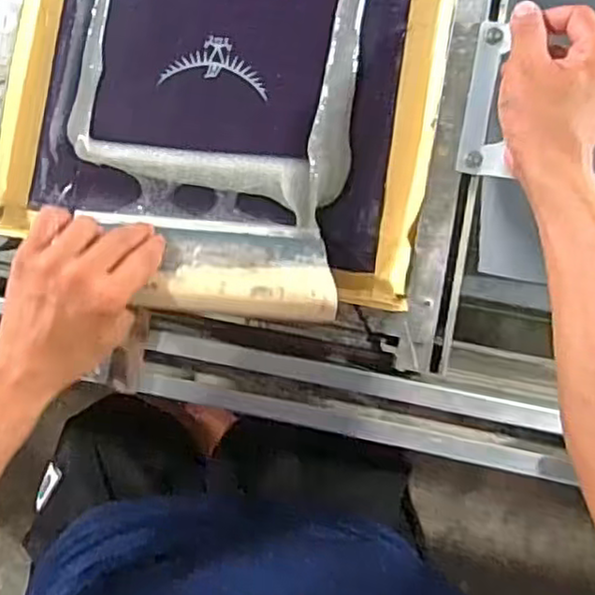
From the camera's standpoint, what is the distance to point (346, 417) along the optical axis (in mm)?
582

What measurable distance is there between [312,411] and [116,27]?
0.358 m

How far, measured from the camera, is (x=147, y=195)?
54.8 centimetres

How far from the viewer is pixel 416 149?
0.563m

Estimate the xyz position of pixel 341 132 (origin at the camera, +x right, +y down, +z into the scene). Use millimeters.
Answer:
(34, -140, 554)

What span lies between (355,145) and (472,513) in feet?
3.467

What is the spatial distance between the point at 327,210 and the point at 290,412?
0.164 metres

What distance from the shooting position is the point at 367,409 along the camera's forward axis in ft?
1.949

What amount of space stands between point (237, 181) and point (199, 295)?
0.137 metres

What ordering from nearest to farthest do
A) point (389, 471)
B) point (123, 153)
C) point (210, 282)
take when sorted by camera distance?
point (210, 282), point (123, 153), point (389, 471)

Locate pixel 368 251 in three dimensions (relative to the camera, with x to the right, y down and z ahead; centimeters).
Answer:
(5.3, -4.4, 57.9)

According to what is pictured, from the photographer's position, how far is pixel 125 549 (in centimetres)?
52.7

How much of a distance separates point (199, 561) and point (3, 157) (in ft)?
1.126

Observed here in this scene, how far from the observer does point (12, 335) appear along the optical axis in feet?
1.368

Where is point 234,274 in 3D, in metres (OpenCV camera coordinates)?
(-0.047, -0.019, 0.473)

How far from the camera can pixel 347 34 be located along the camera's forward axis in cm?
54.0

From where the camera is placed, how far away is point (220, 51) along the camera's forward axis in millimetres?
534

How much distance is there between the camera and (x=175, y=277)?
1.490 feet

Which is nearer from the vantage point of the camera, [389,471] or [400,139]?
[400,139]

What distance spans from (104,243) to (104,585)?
9.04 inches

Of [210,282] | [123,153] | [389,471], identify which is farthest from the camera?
[389,471]
